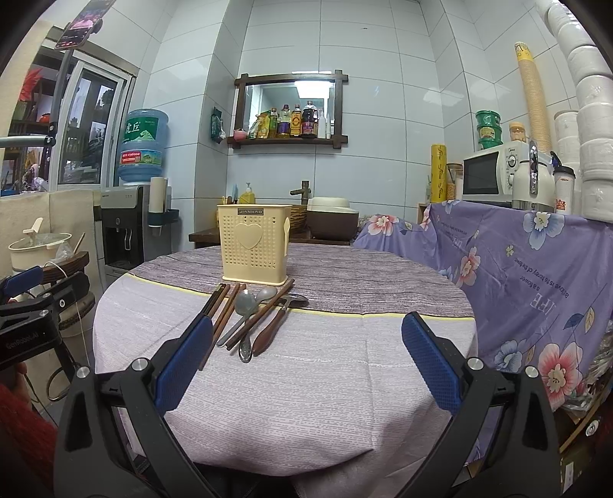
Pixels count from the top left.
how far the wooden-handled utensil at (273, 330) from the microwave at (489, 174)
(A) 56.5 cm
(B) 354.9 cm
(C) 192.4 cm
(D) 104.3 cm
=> (D)
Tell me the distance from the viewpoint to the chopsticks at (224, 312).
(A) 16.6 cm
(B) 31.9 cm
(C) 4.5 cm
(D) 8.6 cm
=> (B)
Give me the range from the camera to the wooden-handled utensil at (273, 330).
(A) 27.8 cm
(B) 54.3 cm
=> (A)
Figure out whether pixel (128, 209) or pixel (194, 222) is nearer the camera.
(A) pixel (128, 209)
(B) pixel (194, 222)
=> (A)
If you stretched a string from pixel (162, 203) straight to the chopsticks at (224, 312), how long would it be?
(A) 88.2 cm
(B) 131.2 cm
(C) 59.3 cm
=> (A)
